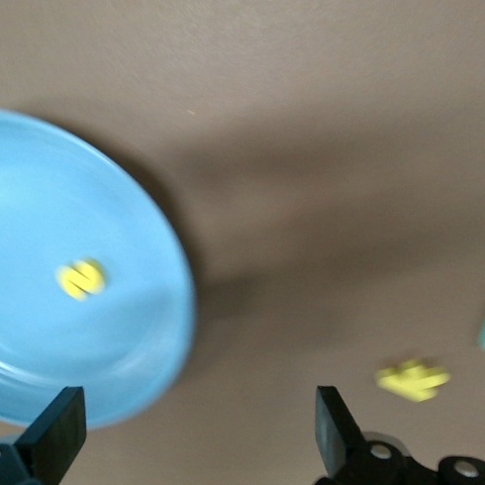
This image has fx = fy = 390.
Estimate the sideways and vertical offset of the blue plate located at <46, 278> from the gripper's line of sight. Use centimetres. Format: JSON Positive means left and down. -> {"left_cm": 9.7, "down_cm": -3.7}
